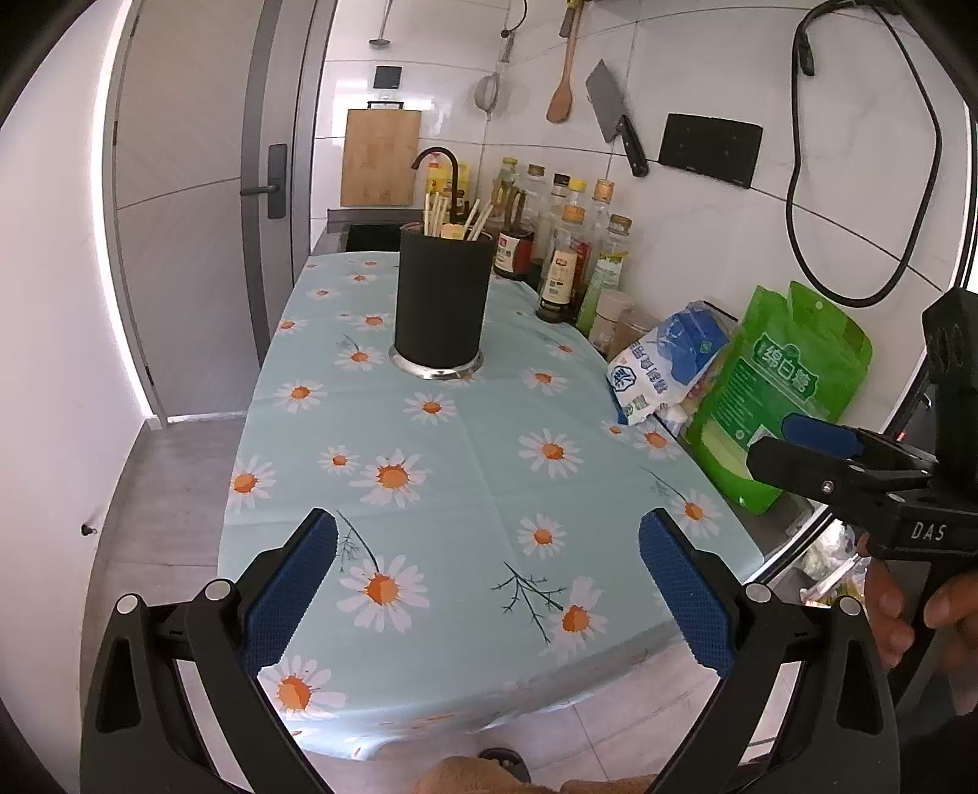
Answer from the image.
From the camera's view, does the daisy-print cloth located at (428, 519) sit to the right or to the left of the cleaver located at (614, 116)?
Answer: Left
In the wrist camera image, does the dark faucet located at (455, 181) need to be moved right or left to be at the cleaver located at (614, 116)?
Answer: Right
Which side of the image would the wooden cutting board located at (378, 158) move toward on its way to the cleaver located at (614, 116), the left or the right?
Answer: Right
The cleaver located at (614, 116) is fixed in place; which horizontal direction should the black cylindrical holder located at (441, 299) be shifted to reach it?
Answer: Right
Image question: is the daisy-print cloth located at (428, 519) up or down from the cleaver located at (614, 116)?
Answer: Down
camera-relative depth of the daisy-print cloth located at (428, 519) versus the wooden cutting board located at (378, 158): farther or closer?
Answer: Closer
